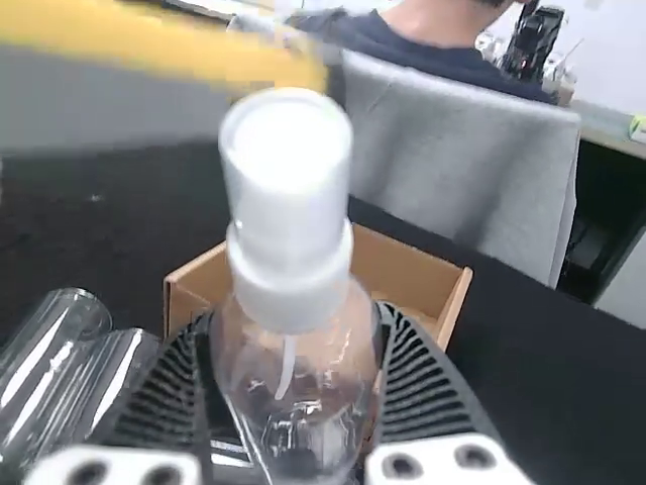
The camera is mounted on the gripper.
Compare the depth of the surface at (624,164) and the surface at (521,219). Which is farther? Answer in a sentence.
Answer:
I'd go with the surface at (624,164).
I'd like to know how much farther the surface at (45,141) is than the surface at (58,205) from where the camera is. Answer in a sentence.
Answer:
It's 4.0 inches farther away.
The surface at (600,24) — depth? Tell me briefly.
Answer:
Roughly 51.3 inches from the viewpoint.
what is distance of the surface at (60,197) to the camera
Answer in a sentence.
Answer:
I'd estimate 16.6 inches.
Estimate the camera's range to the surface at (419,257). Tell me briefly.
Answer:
Around 13.9 inches.
